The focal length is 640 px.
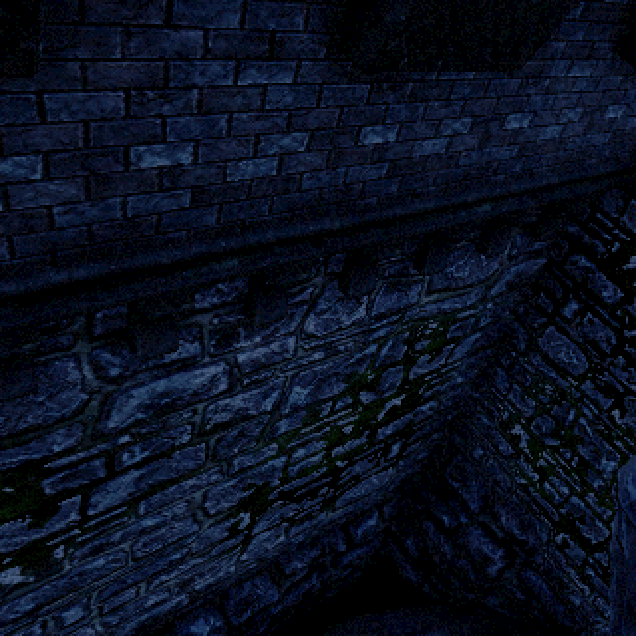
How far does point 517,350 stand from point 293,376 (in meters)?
4.23

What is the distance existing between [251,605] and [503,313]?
6303mm

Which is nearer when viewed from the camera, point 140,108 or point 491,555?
point 140,108

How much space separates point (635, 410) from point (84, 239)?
7221 millimetres

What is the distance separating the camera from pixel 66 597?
7.48 meters

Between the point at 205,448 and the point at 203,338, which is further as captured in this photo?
the point at 205,448

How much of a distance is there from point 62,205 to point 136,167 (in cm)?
41

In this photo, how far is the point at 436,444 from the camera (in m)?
11.5

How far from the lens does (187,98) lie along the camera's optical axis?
11.2ft

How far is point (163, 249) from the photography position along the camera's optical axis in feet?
13.1

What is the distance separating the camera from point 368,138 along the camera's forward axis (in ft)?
14.1

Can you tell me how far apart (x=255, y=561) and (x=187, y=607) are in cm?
114

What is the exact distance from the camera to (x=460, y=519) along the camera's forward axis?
11.2m

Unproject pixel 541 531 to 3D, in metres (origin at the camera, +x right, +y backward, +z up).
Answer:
(3.76, -10.05, -3.57)

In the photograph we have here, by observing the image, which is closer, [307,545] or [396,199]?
[396,199]

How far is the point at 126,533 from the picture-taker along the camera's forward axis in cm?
725

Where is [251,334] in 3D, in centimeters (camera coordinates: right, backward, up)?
(-56, -601, -16)

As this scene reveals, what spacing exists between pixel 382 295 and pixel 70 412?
316 centimetres

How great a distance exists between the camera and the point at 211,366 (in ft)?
19.7

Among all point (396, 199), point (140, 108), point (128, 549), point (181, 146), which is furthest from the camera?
point (128, 549)

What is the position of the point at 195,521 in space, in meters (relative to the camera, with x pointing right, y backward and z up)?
(-1.42, -8.02, -2.50)

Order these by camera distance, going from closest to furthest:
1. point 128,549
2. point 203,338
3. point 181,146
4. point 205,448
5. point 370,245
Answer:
1. point 181,146
2. point 370,245
3. point 203,338
4. point 205,448
5. point 128,549

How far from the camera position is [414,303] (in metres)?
7.33
